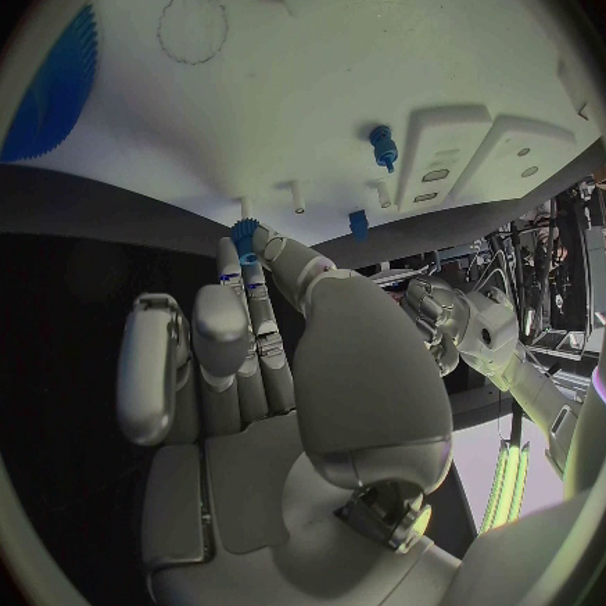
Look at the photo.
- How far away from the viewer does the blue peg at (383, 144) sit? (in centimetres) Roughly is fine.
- 9 centimeters.
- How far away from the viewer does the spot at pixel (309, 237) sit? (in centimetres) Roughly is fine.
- 25 centimeters.
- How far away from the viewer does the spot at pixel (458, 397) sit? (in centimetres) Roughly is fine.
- 206 centimeters.
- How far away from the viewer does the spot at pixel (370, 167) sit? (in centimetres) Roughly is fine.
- 12 centimeters.
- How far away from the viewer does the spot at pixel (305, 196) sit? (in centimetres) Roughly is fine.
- 15 centimeters.
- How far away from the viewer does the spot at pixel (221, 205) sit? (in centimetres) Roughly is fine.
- 13 centimeters.
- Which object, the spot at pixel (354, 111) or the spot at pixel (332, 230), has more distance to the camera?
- The spot at pixel (332, 230).
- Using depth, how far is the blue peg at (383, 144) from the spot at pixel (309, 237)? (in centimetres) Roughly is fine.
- 17 centimeters.
